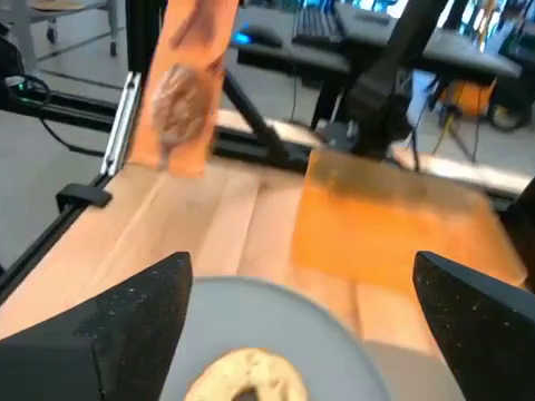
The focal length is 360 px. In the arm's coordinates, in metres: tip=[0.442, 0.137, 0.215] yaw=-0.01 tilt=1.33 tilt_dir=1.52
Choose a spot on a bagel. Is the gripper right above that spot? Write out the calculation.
Bagel: pixel (247, 380)
Going straight down, the gripper lands: below the picture
Error right in the picture ≈ 0.007 m
Error up in the picture ≈ 0.074 m
Picture right, in the arm's axes = (cos(yaw), sin(yaw)) = (cos(-0.01), sin(-0.01)) = (1.000, -0.010)
Picture up, in the arm's axes = (-sin(yaw), cos(yaw)) = (0.010, 1.000)
Move = error right × picture right + error up × picture up = 0.007 × (1.000, -0.010) + 0.074 × (0.010, 1.000) = (0.008, 0.074) m
New position = tip + move = (0.442, 0.137) + (0.008, 0.074) = (0.450, 0.211) m
Length of the move = √(0.008² + 0.074²) = 0.074 m
Lined up (within 0.02 m)? 0.074 ≥ 0.02, so no
